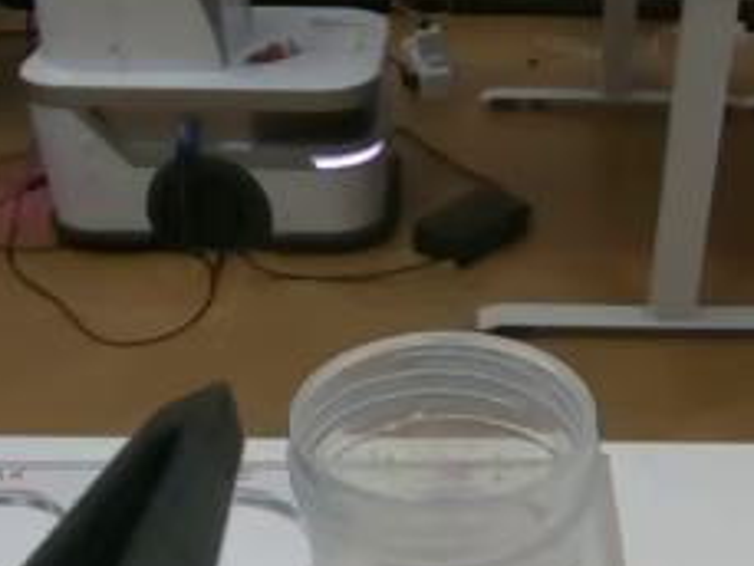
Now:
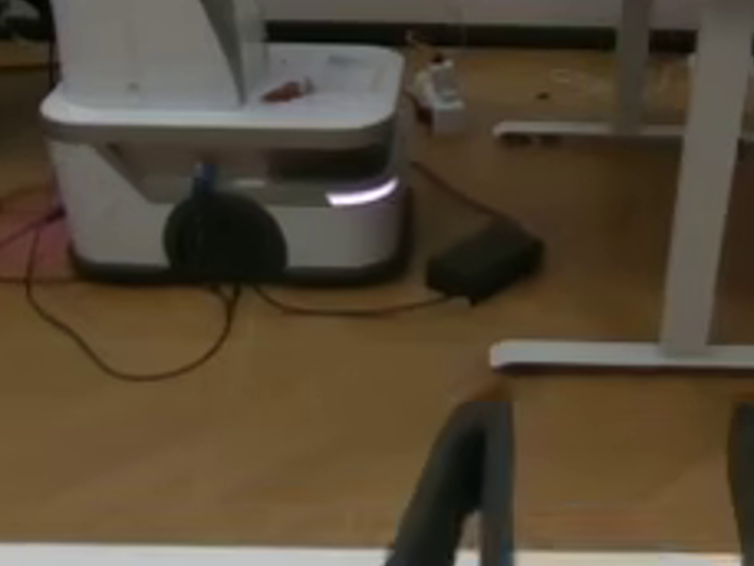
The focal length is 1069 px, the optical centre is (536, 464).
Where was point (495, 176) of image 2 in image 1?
[483, 141]
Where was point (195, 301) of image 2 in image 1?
[180, 266]
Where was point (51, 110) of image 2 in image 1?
[31, 72]
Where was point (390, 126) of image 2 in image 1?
[375, 88]
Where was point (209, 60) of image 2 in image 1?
[191, 22]
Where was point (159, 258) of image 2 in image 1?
[142, 223]
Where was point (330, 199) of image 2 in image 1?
[315, 162]
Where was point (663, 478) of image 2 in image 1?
[653, 439]
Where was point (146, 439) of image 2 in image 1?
[131, 404]
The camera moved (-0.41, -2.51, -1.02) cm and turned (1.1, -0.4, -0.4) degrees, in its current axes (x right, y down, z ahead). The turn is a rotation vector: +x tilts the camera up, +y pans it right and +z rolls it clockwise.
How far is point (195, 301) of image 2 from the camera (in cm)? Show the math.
Same point in image 1: (180, 266)
Lens distortion: small
Corrected for the turn = (180, 266) rotated by (-1.1, 0.4, 0.4) degrees = (191, 285)
Parallax in y = 285 - 301 = -16 px
Pixels from centre = 285 - 464 = -179 px
Depth = (focal length * move down - pixels from centre * move ahead) / parallax = (1069 * (-2.51) - (-179) * (-1.02)) / (-16) = (-2683.19 - 182.58) / (-16) = -2865.77 / (-16) = 179.1 cm
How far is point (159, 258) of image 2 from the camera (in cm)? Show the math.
Same point in image 1: (142, 223)
Lens distortion: small
Corrected for the turn = (142, 223) rotated by (-1.1, 0.4, 0.4) degrees = (154, 242)
Parallax in y = 242 - 258 = -16 px
Pixels from centre = 242 - 464 = -222 px
Depth = (focal length * move down - pixels from centre * move ahead) / parallax = (1069 * (-2.51) - (-222) * (-1.02)) / (-16) = (-2683.19 - 226.44) / (-16) = -2909.63 / (-16) = 181.9 cm
